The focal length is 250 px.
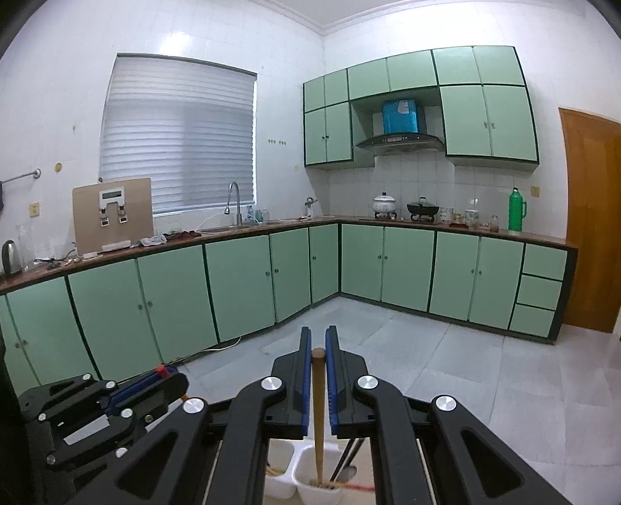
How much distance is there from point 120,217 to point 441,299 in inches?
93.32

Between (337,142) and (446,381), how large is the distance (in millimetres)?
2278

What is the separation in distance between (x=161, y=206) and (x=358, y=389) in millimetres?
2027

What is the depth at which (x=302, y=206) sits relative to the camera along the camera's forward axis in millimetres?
2790

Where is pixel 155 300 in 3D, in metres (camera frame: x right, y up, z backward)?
(-0.887, -0.261, -1.231)

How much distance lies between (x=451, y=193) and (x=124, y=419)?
258.7cm

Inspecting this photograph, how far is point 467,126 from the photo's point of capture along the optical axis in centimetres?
152.2

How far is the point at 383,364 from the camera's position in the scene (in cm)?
138.9

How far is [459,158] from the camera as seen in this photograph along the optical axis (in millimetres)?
1694

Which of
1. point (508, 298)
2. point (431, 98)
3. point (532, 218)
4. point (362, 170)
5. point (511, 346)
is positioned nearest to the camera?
point (511, 346)

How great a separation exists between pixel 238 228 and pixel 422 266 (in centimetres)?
147.0

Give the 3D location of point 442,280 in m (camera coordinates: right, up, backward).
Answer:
(1.047, -0.213, -1.817)

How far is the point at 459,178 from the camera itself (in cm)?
203.6

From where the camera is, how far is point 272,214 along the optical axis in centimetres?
248.9

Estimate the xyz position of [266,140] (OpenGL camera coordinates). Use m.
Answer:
(-0.437, 1.126, -2.339)

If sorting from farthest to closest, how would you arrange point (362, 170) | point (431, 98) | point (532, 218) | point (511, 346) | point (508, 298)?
point (362, 170) > point (431, 98) > point (532, 218) > point (508, 298) > point (511, 346)

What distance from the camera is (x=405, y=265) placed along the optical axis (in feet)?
6.670

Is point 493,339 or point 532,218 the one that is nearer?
point 493,339

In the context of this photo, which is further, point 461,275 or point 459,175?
point 459,175

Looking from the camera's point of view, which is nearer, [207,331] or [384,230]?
[207,331]

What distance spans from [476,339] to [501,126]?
1.636m

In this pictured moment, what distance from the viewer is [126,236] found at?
123.7 cm

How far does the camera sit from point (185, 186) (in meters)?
1.815
